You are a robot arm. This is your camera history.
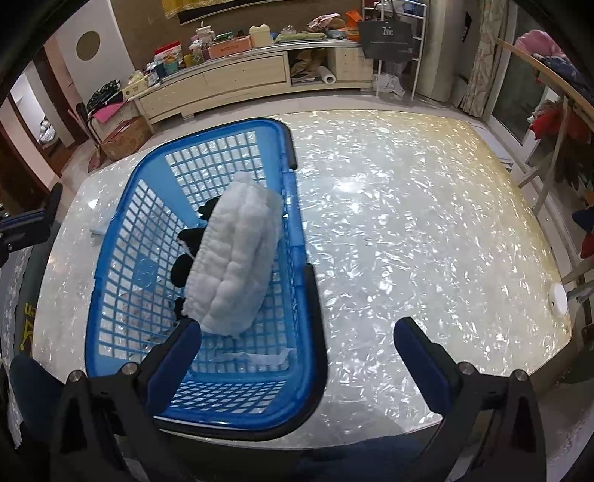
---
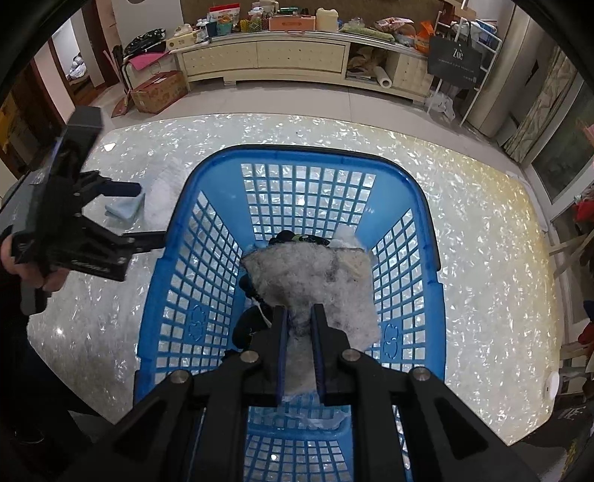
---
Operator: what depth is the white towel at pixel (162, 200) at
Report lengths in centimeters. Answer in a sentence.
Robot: Looking through the camera, the white towel at pixel (162, 200) is about 26.7 cm away.
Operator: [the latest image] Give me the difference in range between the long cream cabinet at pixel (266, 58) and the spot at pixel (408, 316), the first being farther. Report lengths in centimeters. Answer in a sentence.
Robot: The distance from the camera to the long cream cabinet at pixel (266, 58) minus the distance to the spot at pixel (408, 316) comes out to 96.5 cm.
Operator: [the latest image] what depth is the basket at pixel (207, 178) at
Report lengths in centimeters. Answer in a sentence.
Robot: Looking through the camera, the basket at pixel (207, 178) is about 16.4 cm away.
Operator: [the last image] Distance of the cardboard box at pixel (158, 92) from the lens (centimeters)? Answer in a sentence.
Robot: The cardboard box at pixel (158, 92) appears at a camera distance of 107.7 cm.
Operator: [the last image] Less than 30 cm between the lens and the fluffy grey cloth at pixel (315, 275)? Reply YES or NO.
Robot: YES
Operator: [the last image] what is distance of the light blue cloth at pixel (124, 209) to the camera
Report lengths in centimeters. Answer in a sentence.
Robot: The z-distance from the camera to the light blue cloth at pixel (124, 209) is 28.7 cm.
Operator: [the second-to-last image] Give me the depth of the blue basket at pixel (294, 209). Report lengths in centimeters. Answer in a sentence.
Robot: Seen from the camera, the blue basket at pixel (294, 209) lies at a depth of 15.3 cm.
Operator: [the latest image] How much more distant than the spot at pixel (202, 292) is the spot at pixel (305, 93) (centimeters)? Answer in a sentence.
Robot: Relative to the camera, the spot at pixel (305, 93) is deeper than the spot at pixel (202, 292) by 105.1 cm.
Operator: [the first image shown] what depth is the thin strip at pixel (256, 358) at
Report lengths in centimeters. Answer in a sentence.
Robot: The depth of the thin strip at pixel (256, 358) is 21.9 cm.
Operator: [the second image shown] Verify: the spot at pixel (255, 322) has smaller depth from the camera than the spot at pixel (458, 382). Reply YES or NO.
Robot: YES
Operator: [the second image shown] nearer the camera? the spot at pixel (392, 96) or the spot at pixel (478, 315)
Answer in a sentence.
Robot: Measured from the camera, the closer of the spot at pixel (392, 96) and the spot at pixel (478, 315) is the spot at pixel (478, 315).
